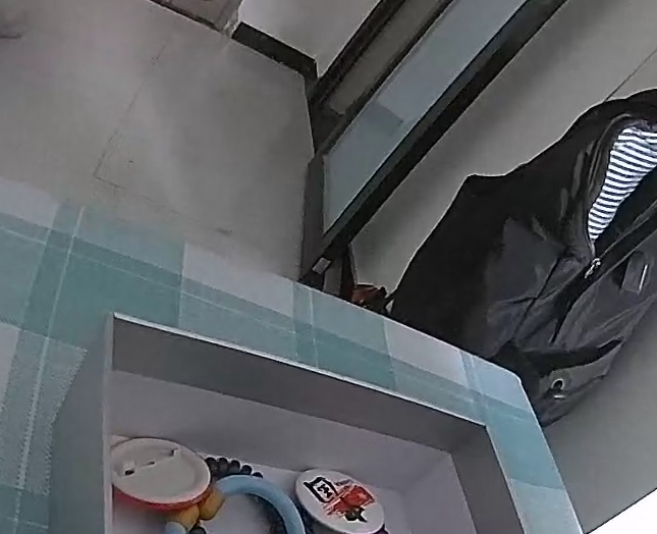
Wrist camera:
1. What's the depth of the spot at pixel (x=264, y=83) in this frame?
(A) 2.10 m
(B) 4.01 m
A
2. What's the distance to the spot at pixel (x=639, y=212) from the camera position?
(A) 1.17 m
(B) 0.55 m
B
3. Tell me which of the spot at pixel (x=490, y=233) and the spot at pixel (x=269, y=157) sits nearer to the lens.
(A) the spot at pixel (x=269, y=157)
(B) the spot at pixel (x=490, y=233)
B
